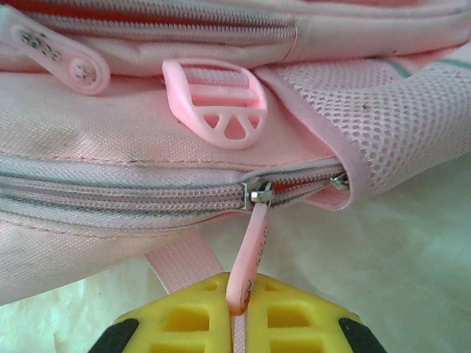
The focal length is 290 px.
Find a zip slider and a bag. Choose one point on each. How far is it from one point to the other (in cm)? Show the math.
Zip slider: at (77, 65), depth: about 9.1 cm
Bag: at (157, 119), depth: about 9.9 cm
Difference across the image: about 2.8 cm
Depth difference = 9.9 - 9.1 = 0.8 cm
Straight-line distance = sqrt(difference across the image^2 + depth difference^2) = sqrt(2.8^2 + 0.8^2) = 2.9 cm
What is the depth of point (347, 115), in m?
0.111
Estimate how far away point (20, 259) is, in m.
0.086
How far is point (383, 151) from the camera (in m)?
0.106
